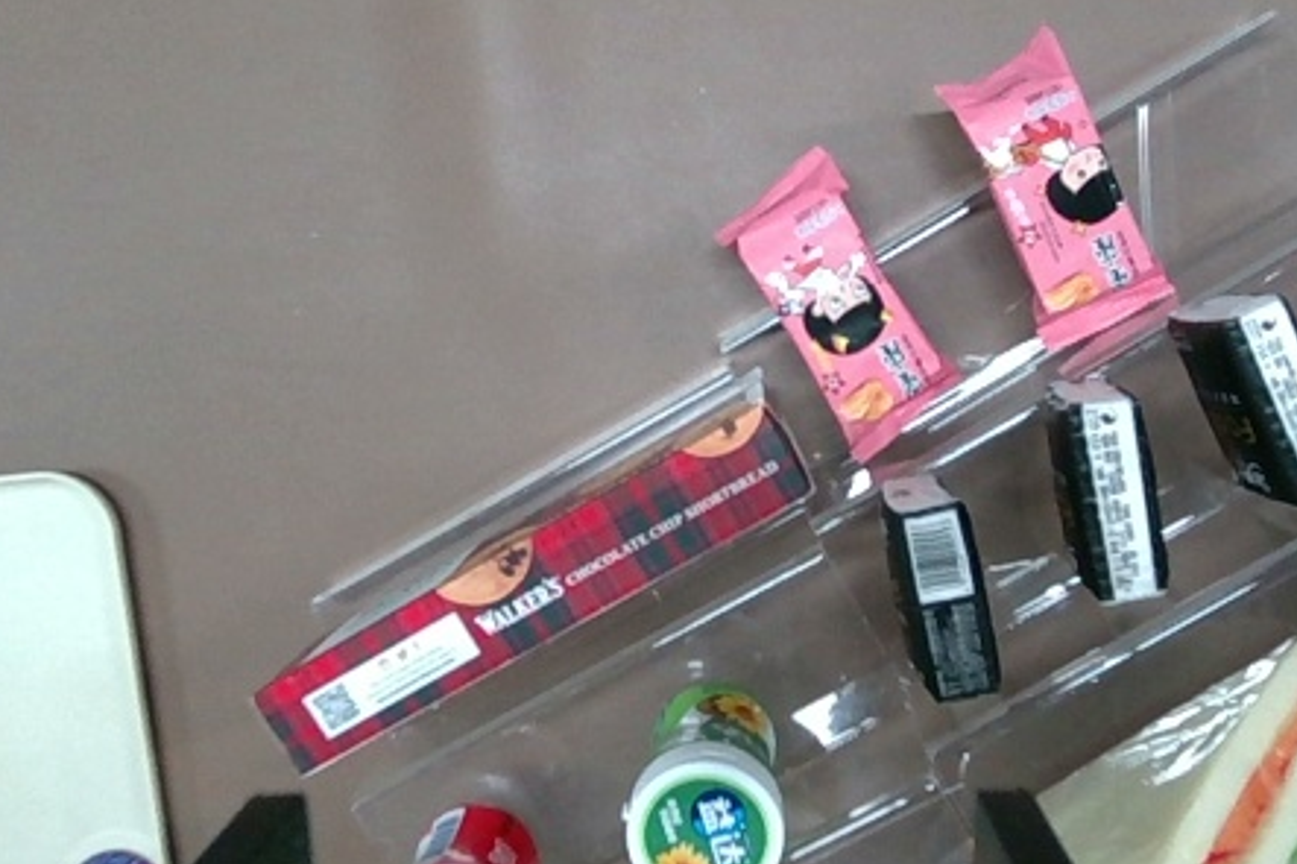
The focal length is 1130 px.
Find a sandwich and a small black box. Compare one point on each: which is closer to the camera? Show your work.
Sandwich: at (1216, 821), depth ≈ 32.6 cm
Small black box: at (935, 566), depth ≈ 40.0 cm
Depths: 32.6 < 40.0
Closer to the camera: sandwich
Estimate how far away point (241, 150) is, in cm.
53.9
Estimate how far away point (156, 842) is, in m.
0.566
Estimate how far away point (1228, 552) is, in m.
0.530
